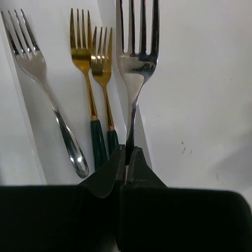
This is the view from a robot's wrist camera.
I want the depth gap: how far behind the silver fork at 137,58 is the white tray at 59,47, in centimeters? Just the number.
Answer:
6.5
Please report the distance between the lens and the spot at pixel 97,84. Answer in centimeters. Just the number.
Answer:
22.3
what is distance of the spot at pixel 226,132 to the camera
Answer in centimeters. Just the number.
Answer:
33.7
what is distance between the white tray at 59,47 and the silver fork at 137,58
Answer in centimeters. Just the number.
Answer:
10.3
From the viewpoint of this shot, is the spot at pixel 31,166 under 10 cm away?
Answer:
No.
